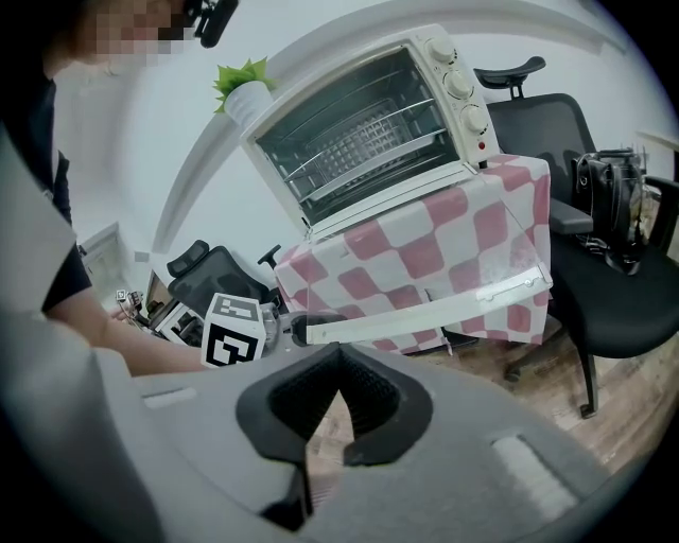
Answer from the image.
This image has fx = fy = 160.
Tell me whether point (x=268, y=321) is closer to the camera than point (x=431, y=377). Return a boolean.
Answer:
false
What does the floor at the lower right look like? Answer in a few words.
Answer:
Wood-look flooring
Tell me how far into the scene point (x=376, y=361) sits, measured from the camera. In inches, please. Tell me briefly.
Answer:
About 3.2 inches from the camera.
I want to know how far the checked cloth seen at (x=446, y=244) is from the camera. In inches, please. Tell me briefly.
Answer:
9.5 inches from the camera.
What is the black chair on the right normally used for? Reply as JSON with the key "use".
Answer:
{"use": "sitting"}
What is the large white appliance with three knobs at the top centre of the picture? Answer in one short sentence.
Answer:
It is a toaster oven.
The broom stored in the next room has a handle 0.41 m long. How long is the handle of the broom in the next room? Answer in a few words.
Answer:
0.41 m
